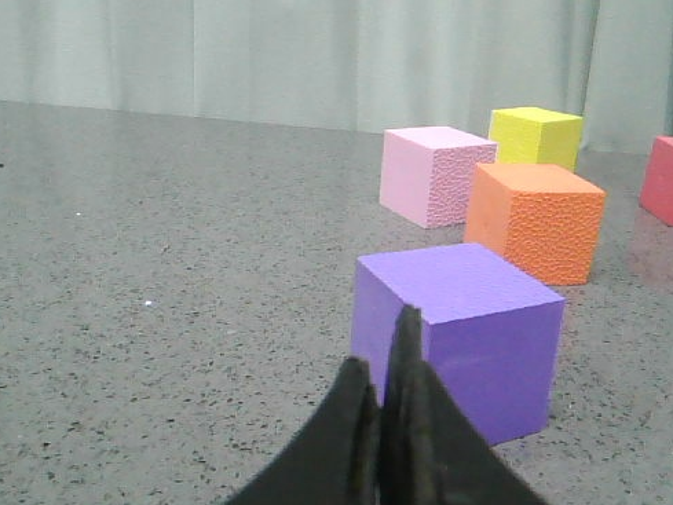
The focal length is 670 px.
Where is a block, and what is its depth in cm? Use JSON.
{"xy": [492, 319], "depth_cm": 23.7}
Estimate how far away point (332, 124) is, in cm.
78.1
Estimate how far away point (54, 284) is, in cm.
35.7
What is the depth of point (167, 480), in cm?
22.9
